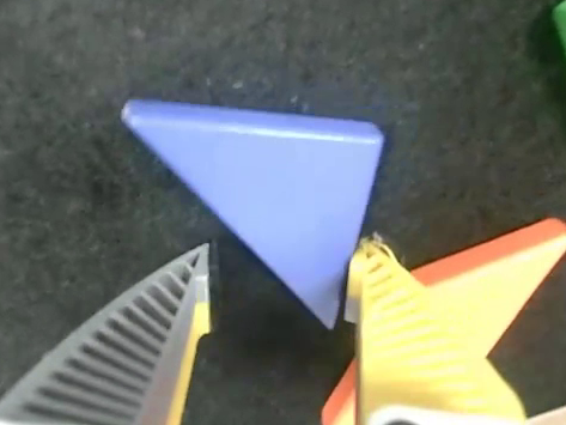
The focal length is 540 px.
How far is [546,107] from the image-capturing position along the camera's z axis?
0.108 m

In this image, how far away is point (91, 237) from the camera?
0.113 m

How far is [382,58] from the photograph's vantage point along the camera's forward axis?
10.0 centimetres

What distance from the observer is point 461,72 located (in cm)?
10.3

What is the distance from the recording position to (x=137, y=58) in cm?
9.6

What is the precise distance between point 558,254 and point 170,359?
80 millimetres

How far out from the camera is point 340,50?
0.099 metres

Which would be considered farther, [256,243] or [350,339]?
[350,339]

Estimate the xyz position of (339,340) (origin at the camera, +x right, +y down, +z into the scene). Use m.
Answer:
(0.013, 0.030, 0.133)

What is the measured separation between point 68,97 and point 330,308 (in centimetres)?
6.9

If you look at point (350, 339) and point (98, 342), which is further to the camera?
point (350, 339)

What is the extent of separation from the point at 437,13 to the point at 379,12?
1.0cm

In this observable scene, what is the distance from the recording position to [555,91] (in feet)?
0.349

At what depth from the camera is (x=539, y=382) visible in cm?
14.5

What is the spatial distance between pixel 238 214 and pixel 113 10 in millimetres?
43

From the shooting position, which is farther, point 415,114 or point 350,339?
point 350,339

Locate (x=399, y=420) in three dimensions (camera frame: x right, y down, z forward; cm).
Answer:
(1.5, 2.8, 7.6)

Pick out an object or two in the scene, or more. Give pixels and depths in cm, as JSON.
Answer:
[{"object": "purple triangle", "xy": [269, 174], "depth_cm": 10.1}]
